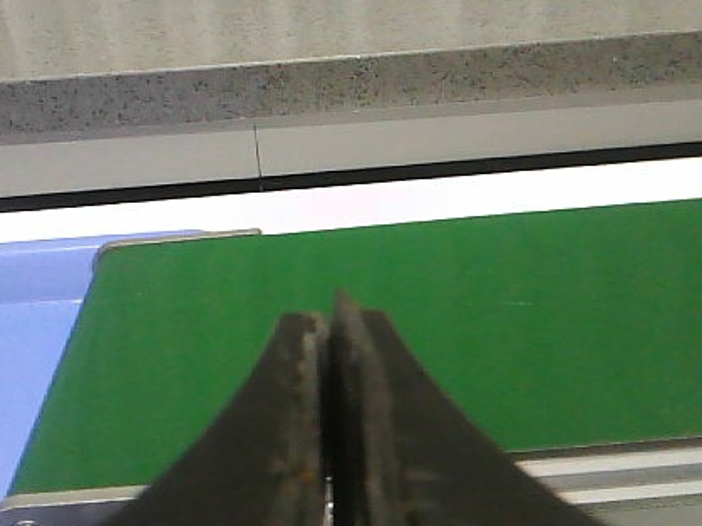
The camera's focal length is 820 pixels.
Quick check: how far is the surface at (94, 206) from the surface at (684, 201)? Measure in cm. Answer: 38.4 centimetres
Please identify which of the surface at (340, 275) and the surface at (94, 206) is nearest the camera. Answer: the surface at (340, 275)
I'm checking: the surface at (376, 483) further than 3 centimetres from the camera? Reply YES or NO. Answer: YES
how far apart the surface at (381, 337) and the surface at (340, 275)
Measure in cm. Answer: 25.3 centimetres
